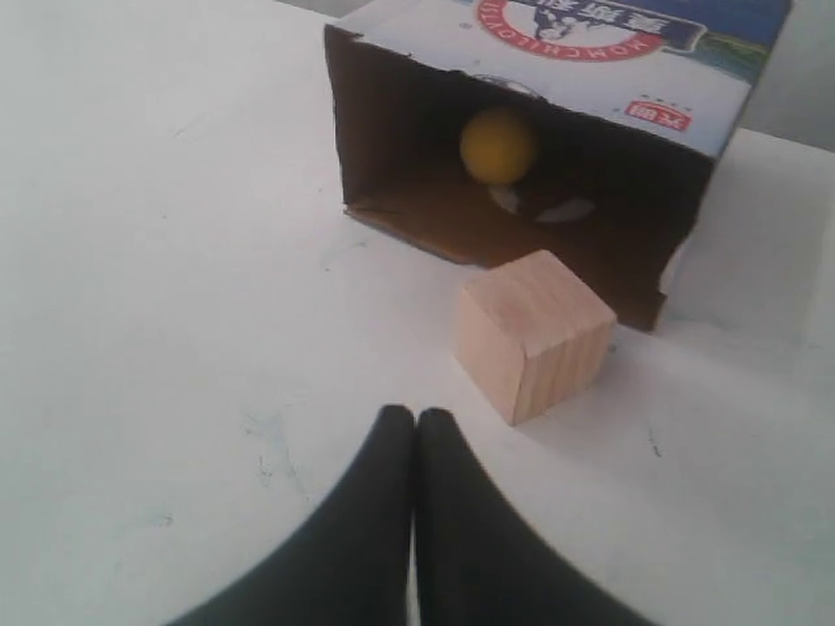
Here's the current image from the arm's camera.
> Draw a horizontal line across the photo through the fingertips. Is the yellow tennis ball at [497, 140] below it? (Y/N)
N
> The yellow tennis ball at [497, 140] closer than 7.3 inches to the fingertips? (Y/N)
N
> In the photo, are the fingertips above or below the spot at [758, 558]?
above
